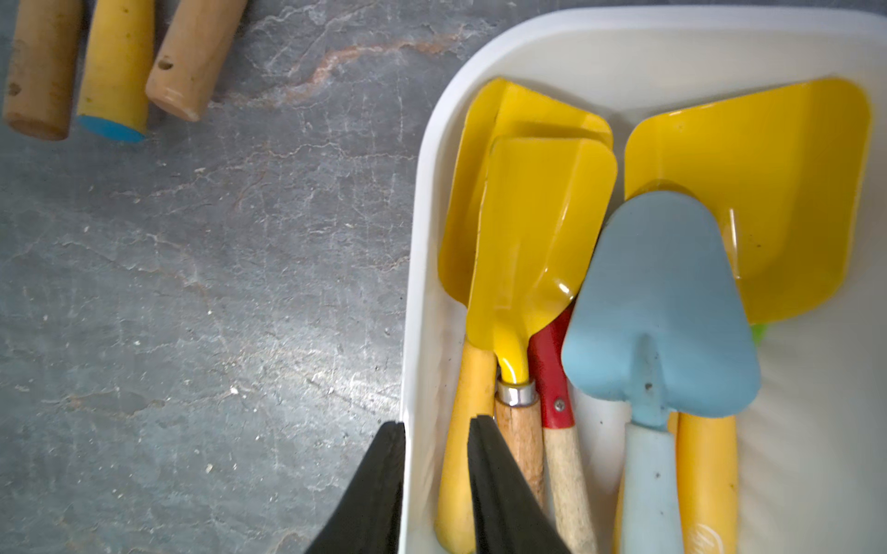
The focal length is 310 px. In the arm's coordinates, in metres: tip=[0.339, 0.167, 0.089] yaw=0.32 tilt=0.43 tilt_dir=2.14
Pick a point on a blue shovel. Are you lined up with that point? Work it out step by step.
Blue shovel: pixel (657, 345)
Where the gripper would land: (452, 364)
Gap right in the picture: about 0.093 m
Gap up in the picture: about 0.018 m
Picture right, in the arm's axes = (cos(yaw), sin(yaw)) = (cos(0.32), sin(0.32)) = (0.949, 0.315)
Picture up, in the arm's axes = (-sin(yaw), cos(yaw)) = (-0.315, 0.949)
Move = gap right * picture right + gap up * picture up = 0.093 * (0.949, 0.315) + 0.018 * (-0.315, 0.949) = (0.083, 0.046) m
Goal = tip + move = (0.339, 0.167) + (0.083, 0.046) = (0.422, 0.213) m
Length of the move = sqrt(0.083^2 + 0.046^2) = 0.095 m
Lined up (within 0.02 m)? 0.095 >= 0.02, so no
